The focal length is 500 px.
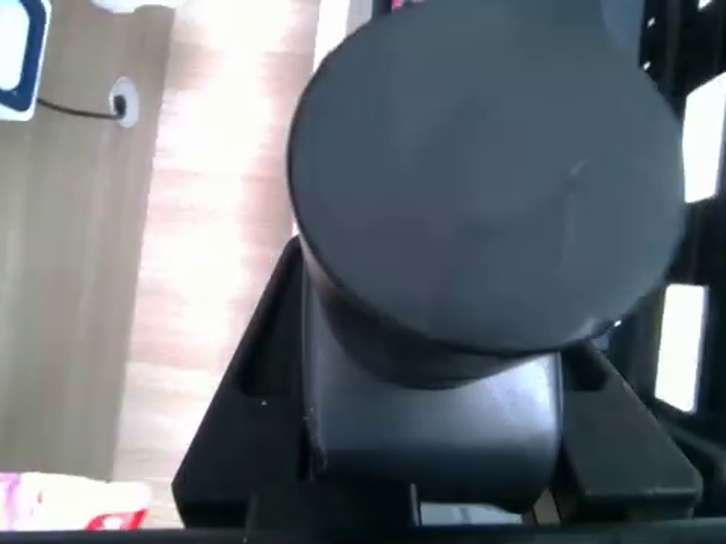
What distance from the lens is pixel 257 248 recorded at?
0.62 metres

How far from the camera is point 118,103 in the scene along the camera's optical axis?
1.750 ft

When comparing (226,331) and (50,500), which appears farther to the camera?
(226,331)

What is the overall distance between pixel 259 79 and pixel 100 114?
0.21 metres

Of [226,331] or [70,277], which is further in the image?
[226,331]

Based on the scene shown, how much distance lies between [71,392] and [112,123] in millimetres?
290

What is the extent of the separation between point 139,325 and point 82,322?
0.12 meters

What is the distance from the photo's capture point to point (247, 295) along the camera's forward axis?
2.033 ft

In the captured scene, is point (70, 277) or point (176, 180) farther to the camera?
point (176, 180)

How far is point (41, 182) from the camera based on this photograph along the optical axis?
1.429 ft

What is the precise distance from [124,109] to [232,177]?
144mm

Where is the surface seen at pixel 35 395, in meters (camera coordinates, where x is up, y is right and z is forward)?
(-0.117, -0.310, 0.457)

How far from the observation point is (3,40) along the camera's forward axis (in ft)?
1.03

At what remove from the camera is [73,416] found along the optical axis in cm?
51.4

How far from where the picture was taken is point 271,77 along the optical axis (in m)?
0.63

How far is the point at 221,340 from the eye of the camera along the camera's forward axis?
24.39 inches

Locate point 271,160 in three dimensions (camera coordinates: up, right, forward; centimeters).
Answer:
(14.1, -11.6, 62.4)

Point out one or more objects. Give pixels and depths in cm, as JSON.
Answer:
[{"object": "pouch", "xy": [8, 491], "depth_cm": 28.1}]
